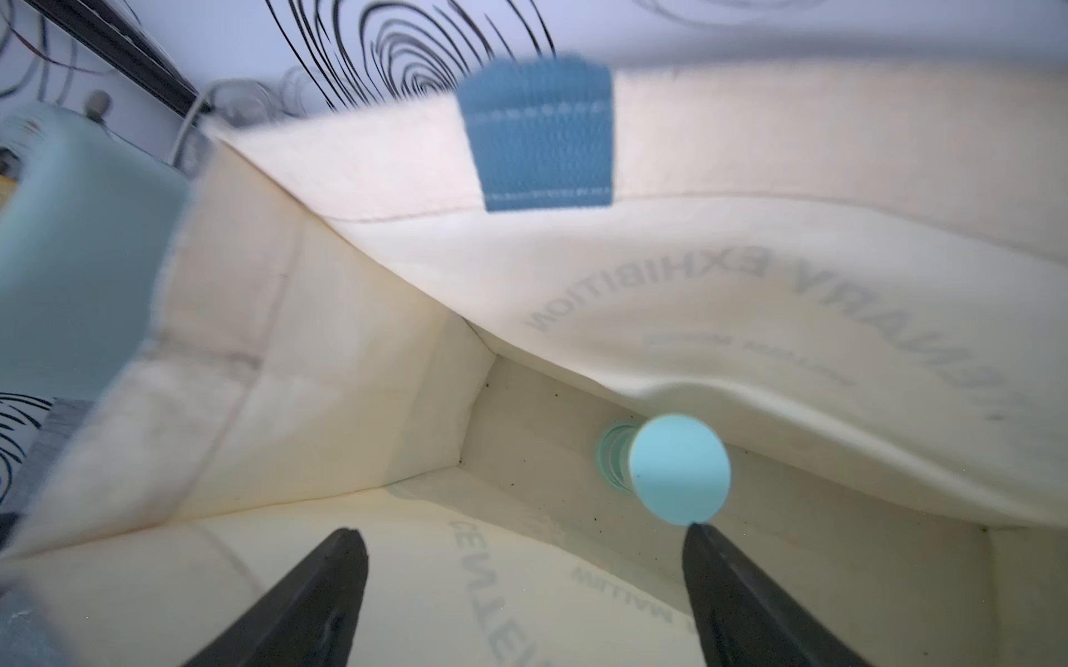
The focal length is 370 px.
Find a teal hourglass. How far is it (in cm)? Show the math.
Location: (678, 476)
Edge pixels: (641, 502), (697, 419)
Apparent size = √((697 - 641)² + (502 - 419)²) = 100 px
Physical size ≈ 4.3 cm
Distance from the camera = focal length × physical size / apparent size = 370 × 4.3 / 100 = 15.9 cm
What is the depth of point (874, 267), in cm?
9.1
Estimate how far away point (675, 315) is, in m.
0.140
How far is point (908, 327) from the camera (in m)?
0.099
